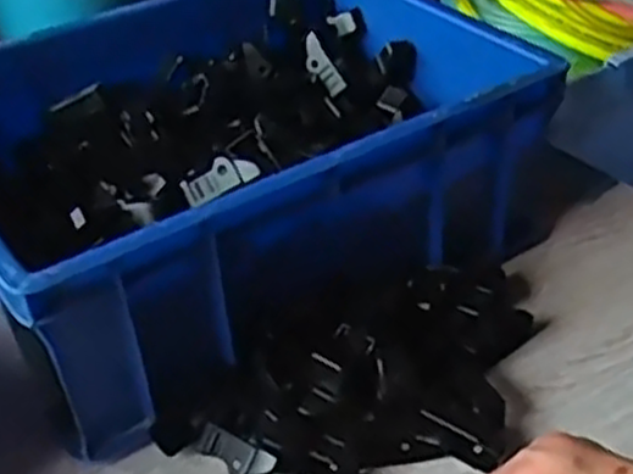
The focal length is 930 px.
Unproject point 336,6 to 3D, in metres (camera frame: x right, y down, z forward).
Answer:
(0.015, -0.172, 0.705)

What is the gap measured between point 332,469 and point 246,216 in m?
0.132

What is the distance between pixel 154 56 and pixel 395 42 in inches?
6.70

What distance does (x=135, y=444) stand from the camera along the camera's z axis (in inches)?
19.14

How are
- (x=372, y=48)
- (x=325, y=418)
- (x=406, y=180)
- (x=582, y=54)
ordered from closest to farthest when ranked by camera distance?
(x=325, y=418)
(x=406, y=180)
(x=372, y=48)
(x=582, y=54)

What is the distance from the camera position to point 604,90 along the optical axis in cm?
94.3

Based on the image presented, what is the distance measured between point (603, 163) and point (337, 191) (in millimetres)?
591

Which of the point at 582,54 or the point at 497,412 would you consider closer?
the point at 497,412

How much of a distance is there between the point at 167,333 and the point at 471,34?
10.80 inches

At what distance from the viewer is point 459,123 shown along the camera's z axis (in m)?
0.515

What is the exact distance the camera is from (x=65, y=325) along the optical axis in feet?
1.409

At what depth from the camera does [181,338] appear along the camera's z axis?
48.0 centimetres

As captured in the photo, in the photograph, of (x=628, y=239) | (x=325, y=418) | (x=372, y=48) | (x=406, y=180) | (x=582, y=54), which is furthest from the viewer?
(x=582, y=54)

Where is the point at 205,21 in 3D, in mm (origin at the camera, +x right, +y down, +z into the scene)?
(-78, -152, 670)

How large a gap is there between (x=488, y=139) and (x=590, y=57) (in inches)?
61.45

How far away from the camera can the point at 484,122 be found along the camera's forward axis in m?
0.529

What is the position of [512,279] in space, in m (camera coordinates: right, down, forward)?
(0.122, 0.026, 0.575)

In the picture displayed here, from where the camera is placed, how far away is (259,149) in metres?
0.573

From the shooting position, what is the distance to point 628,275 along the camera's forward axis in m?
0.577

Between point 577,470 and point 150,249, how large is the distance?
21.3 cm

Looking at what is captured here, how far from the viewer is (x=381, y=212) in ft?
1.677

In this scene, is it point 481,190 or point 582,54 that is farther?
point 582,54

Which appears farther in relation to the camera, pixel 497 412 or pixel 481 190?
pixel 481 190
